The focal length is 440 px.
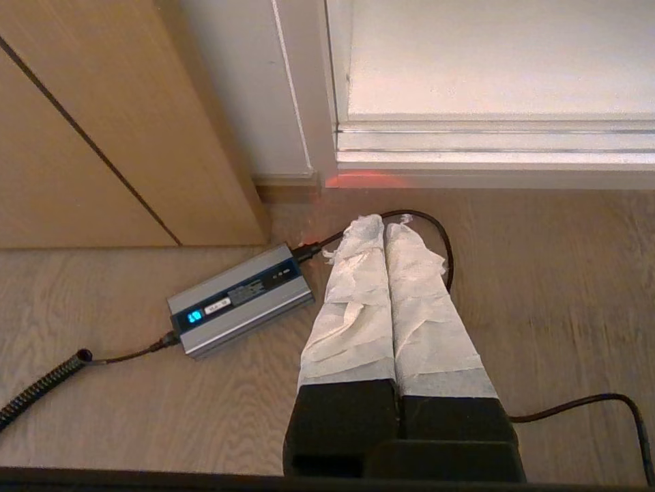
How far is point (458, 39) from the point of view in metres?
0.876

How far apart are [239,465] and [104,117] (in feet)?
1.648

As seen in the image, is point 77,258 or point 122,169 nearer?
point 122,169

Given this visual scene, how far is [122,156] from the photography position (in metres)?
0.565

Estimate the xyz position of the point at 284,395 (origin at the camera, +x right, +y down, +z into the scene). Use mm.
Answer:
(-66, 232, 690)

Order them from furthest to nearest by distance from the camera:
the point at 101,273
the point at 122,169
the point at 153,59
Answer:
the point at 101,273, the point at 122,169, the point at 153,59

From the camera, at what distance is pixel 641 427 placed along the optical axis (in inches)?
24.81

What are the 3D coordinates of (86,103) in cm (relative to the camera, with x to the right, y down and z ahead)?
(-25.7, -15.2, 48.2)

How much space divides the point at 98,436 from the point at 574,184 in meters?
0.901

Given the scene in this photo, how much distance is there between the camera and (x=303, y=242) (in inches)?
31.65

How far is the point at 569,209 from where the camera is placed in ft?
2.588

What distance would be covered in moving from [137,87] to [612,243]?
2.498 feet

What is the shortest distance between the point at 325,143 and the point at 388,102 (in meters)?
0.176

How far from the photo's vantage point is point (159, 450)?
67.1cm

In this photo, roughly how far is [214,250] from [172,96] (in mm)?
375

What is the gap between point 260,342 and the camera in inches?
28.72

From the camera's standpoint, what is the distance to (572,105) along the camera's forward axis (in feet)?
2.593

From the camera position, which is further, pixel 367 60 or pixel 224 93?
pixel 367 60

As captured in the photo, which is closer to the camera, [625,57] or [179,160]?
[179,160]

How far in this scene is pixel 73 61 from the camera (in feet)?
1.422

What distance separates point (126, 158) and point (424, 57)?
23.11 inches

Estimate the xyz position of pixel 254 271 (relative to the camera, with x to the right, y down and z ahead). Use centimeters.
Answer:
(-11.8, 4.1, 72.9)

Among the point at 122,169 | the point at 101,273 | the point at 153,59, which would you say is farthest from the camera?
the point at 101,273
